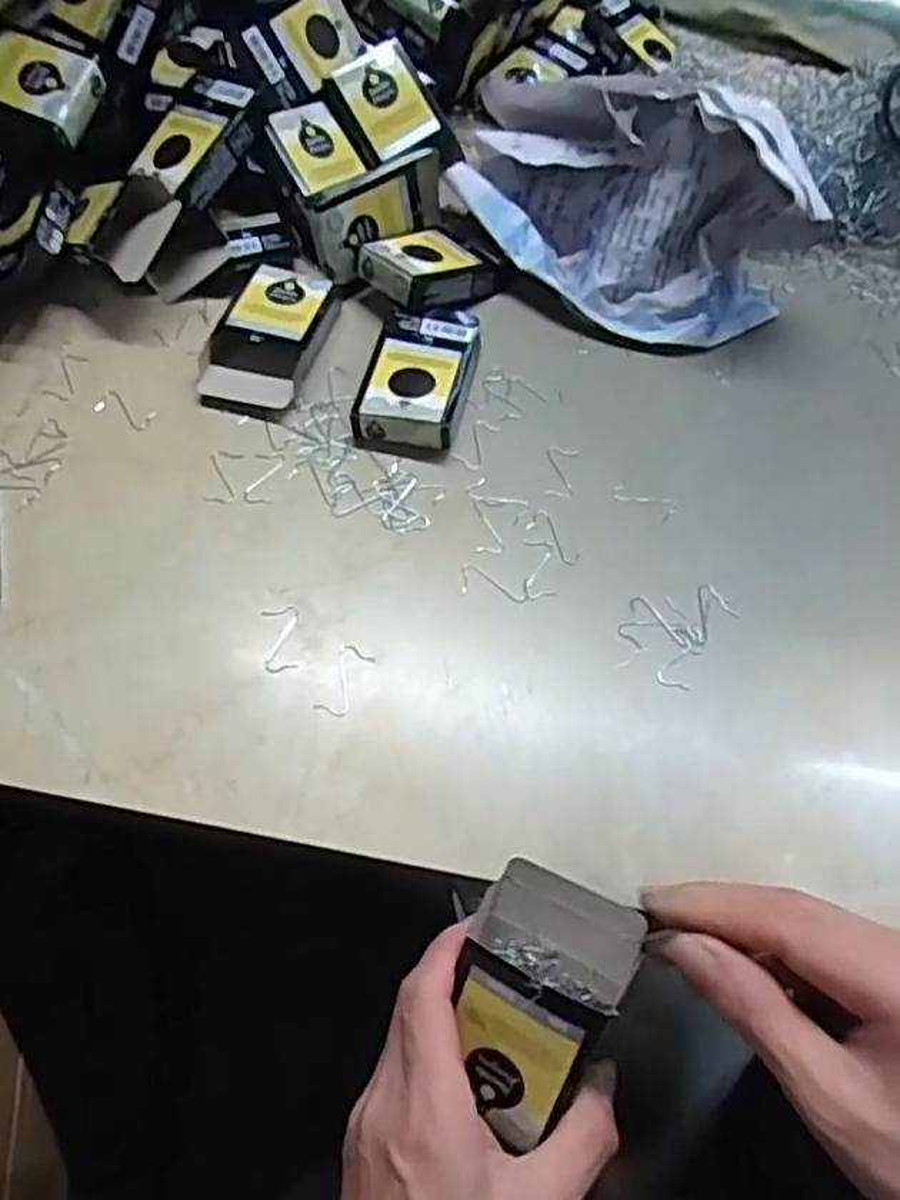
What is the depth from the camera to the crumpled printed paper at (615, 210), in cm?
49.7
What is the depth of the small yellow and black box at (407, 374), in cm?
47.0
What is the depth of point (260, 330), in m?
0.464
